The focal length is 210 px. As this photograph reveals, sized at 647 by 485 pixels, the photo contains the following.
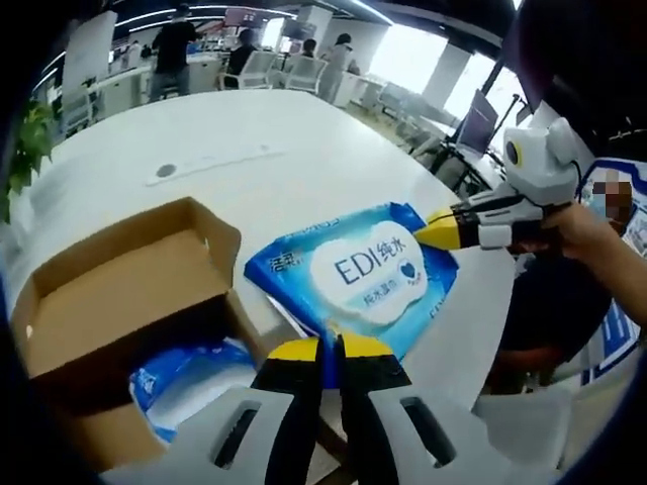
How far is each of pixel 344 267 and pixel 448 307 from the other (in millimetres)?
245

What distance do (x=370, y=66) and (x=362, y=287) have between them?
5.774m

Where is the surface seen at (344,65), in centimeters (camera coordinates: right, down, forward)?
(19.3, -267.4, 243.9)

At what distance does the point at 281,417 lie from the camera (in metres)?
0.045

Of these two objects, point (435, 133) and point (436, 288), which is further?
point (435, 133)

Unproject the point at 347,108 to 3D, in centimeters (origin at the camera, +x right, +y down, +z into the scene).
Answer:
(31.7, -266.4, 371.8)

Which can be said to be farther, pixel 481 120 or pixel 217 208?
pixel 481 120

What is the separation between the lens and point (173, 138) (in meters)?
0.351

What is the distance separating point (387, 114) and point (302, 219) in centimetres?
458.7

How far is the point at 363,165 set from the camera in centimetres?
49.0

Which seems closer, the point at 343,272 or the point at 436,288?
the point at 343,272

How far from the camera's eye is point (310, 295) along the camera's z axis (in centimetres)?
12.5

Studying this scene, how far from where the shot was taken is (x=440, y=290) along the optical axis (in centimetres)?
17.3

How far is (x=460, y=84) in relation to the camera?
2.900 metres

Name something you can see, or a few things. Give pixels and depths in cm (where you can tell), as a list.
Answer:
- white table (252, 153): 38.7 cm
- open shoe box (122, 294)

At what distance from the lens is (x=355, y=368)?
71mm

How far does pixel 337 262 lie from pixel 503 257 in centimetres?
59.4

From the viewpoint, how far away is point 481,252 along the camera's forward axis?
432mm
